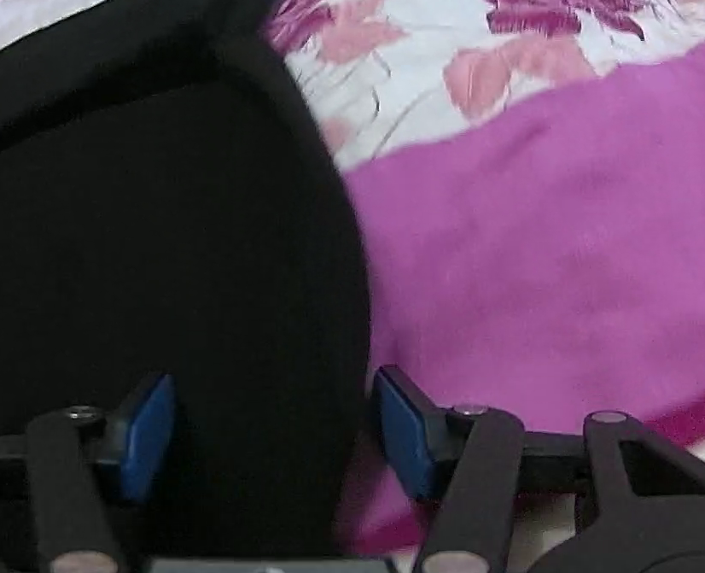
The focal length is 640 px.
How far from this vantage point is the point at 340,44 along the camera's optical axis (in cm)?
27.5

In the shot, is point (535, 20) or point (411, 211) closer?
point (411, 211)

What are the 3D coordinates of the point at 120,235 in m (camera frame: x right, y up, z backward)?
(-0.081, 0.018, -0.213)

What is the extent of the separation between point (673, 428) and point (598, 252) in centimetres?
5.6

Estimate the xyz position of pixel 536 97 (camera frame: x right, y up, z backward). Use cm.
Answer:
(6.8, 6.7, -21.7)

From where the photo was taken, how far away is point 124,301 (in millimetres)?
192

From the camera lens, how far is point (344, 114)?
0.778 feet

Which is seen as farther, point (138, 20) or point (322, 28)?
point (138, 20)

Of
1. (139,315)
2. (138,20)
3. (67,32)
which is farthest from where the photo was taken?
(67,32)

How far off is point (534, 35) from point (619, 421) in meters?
0.199

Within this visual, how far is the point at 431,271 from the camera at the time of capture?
180 millimetres

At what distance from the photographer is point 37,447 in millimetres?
79

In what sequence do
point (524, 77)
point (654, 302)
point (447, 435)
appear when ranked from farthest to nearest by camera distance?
point (524, 77)
point (654, 302)
point (447, 435)

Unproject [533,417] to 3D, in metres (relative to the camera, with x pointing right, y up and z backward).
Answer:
(0.045, -0.032, -0.149)

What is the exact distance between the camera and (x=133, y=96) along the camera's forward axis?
0.924 feet

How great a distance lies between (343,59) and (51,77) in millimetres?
172

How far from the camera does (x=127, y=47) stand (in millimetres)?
294

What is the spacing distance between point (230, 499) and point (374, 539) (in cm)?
3.2

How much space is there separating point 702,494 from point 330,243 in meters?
0.127

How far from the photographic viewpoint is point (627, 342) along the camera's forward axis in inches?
6.00

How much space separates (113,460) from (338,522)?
0.181 ft

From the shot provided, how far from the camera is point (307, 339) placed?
16.0cm
